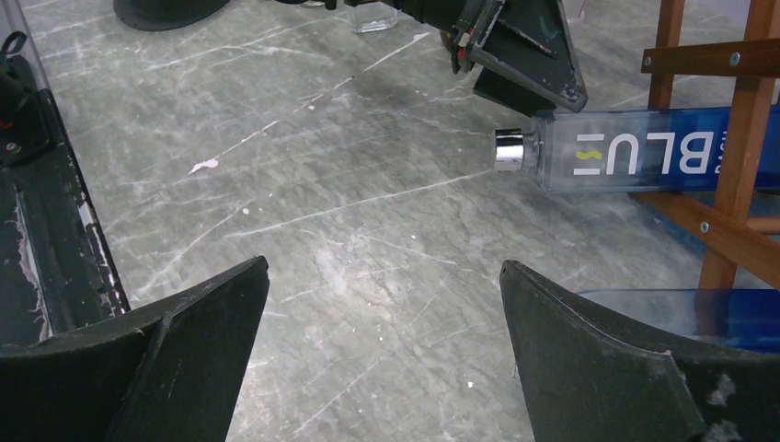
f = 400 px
### Holding the gripper still, which way must the blue bottle located at (618, 151) be shifted, right or left as the camera sees it, to end up at the gripper?
left

### Should a stitched panorama frame go on the left or right edge to reveal more space on the side of the gripper opposite the blue bottle located at (618, 151)?
left

